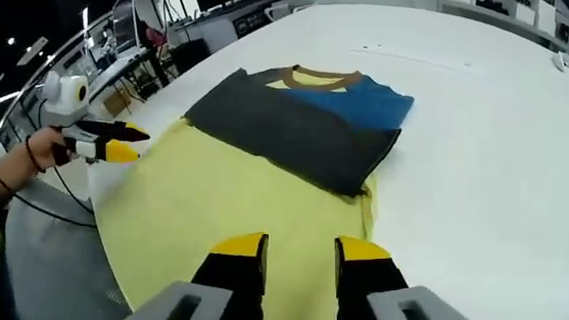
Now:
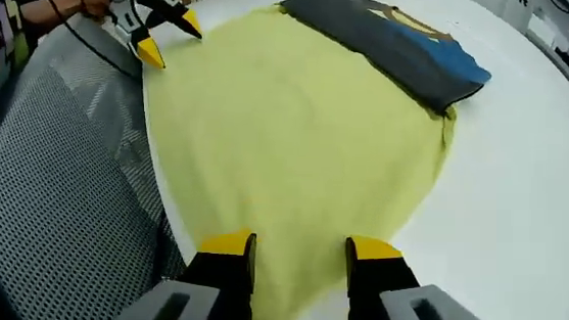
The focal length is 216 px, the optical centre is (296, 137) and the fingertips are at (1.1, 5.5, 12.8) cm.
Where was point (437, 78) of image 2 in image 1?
[347, 146]
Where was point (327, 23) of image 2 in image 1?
[228, 126]
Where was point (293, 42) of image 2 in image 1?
[201, 165]
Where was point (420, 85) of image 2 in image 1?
[328, 169]
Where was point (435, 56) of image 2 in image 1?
[343, 114]
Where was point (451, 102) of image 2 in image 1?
[366, 176]
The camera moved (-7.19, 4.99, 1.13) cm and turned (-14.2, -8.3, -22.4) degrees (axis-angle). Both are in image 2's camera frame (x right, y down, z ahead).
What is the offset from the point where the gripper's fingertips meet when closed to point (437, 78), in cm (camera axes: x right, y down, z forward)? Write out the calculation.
Match in image 1: (347, 146)
Lens distortion: too large to triangulate
Depth ≈ 19.6 cm
Right of the camera ≈ 15.7 cm
Down from the camera ≈ -6.6 cm
Offset = (right, down, depth) − fingertips = (15.7, -6.6, 19.6) − (1.1, 5.5, 12.8) = (14.6, -12.1, 6.8) cm
Between the fingers? no
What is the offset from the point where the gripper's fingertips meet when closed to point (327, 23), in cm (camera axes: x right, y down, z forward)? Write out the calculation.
Match in image 1: (228, 126)
Lens distortion: too large to triangulate
Depth ≈ 27.6 cm
Right of the camera ≈ 4.4 cm
Down from the camera ≈ -16.4 cm
Offset = (right, down, depth) − fingertips = (4.4, -16.4, 27.6) − (1.1, 5.5, 12.8) = (3.3, -21.9, 14.8) cm
Between the fingers? no
